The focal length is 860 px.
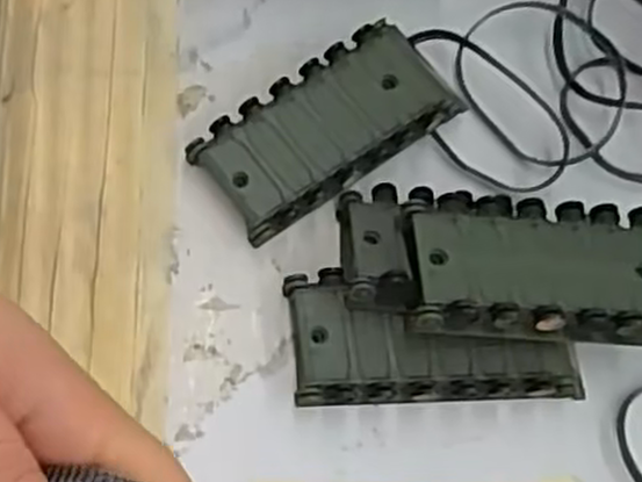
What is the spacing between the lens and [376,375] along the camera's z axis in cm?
28.7

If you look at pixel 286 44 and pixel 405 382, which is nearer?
pixel 405 382

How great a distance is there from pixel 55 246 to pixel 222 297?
5.9cm

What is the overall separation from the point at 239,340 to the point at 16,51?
5.20 inches

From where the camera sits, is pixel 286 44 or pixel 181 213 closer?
pixel 181 213

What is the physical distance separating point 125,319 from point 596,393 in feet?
0.519

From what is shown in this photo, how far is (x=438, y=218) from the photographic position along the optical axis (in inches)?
11.55

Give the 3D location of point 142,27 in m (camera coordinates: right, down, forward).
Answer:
(-0.067, -0.080, 0.319)

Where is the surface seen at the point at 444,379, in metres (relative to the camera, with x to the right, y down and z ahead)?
(0.036, 0.044, 0.291)

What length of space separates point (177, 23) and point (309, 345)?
0.134m

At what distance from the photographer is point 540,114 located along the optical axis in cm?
34.1

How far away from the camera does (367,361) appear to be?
28.9 cm

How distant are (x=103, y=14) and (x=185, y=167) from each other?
0.215 feet

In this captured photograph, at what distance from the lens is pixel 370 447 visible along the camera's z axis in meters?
0.290

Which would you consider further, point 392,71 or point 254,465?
point 392,71

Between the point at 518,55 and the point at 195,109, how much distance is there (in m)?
0.130

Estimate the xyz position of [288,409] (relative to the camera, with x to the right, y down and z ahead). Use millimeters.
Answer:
(-12, 55, 287)

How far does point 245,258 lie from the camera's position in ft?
0.990

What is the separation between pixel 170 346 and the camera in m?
0.282

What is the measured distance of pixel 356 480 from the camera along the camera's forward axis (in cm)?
28.5

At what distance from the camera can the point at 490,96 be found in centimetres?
34.5
